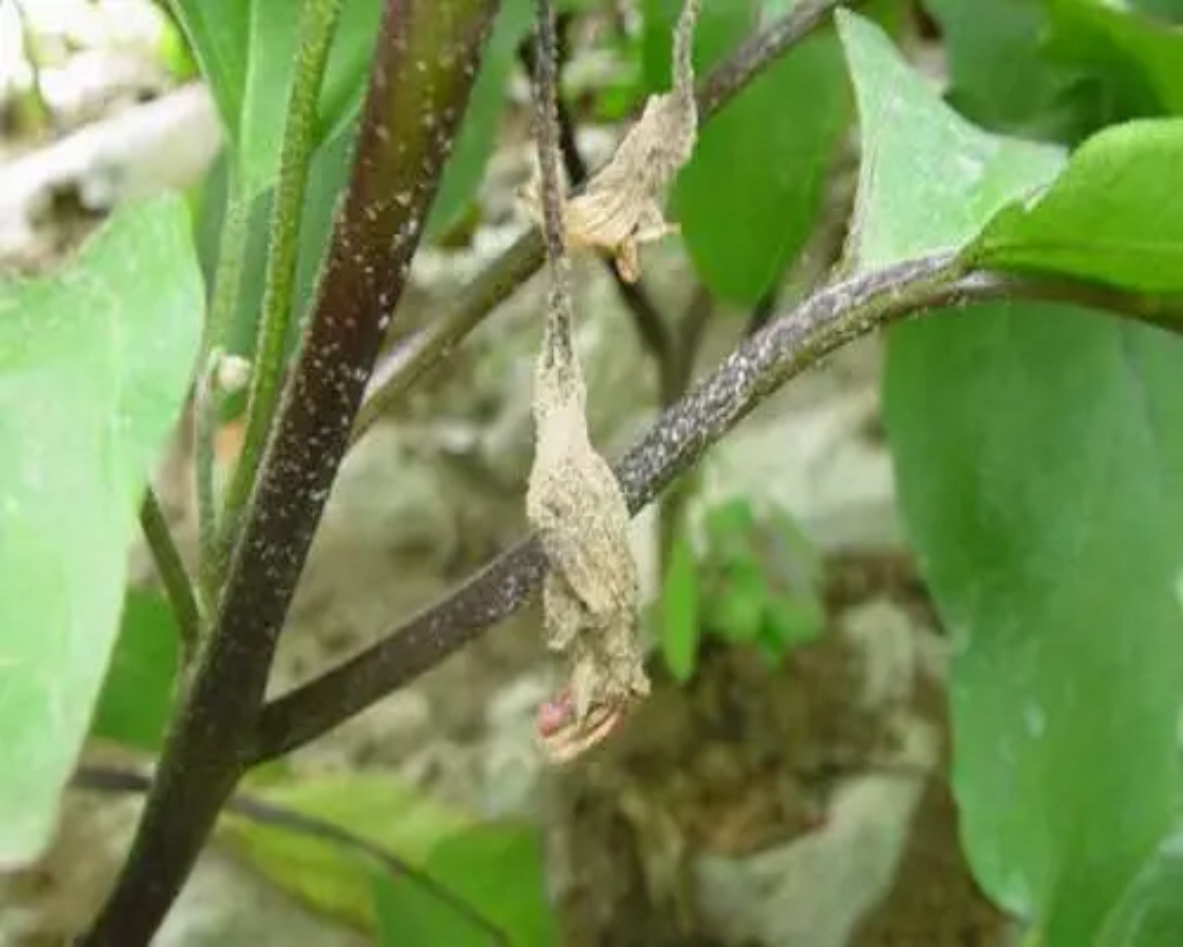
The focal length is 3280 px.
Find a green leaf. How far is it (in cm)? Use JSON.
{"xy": [923, 159], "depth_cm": 28.8}
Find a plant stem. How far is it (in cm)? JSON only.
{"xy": [209, 377], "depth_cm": 27.7}
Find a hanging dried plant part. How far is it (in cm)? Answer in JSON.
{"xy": [583, 564], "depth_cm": 24.1}
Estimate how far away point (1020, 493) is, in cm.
34.5
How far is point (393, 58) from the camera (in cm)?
23.9
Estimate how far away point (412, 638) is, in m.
0.277
